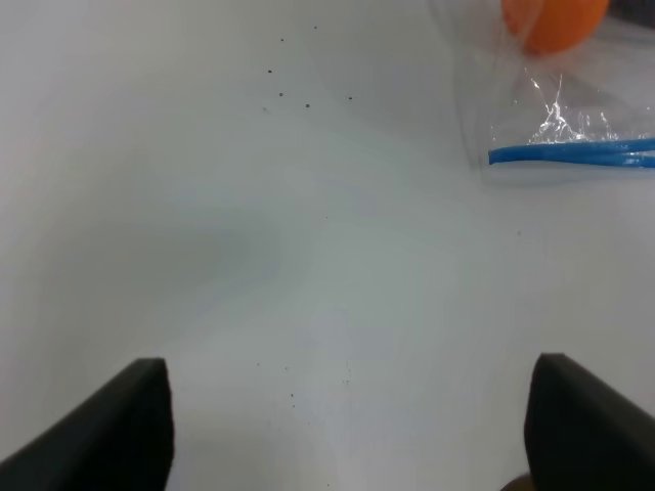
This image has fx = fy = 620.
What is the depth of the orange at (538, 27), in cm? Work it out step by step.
Physical size ≈ 7.0 cm
Edges: (508, 27), (596, 27)
Apparent size = 596 − 508 = 88 px
Depth = focal length × physical size ÷ apparent size = 620 × 7.0 ÷ 88 = 49.3 cm
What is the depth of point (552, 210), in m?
0.425
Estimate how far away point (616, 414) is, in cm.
9.5
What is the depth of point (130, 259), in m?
0.393
